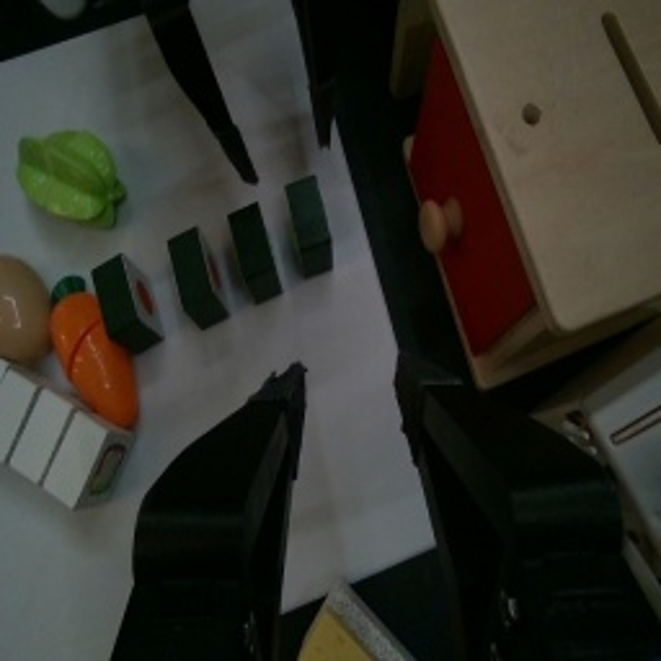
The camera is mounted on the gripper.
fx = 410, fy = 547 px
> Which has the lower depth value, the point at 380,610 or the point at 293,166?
The point at 380,610.
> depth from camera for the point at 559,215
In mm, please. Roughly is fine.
About 179 millimetres.
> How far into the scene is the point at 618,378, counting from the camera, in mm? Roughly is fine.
About 176 millimetres.
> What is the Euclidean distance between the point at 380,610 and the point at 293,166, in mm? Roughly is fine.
About 236 millimetres.
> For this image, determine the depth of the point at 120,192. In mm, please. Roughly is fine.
About 292 millimetres.
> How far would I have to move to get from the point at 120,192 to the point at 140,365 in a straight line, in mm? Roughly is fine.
About 98 millimetres.
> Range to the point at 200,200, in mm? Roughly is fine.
About 305 millimetres.
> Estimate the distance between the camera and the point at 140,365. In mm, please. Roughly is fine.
About 273 millimetres.
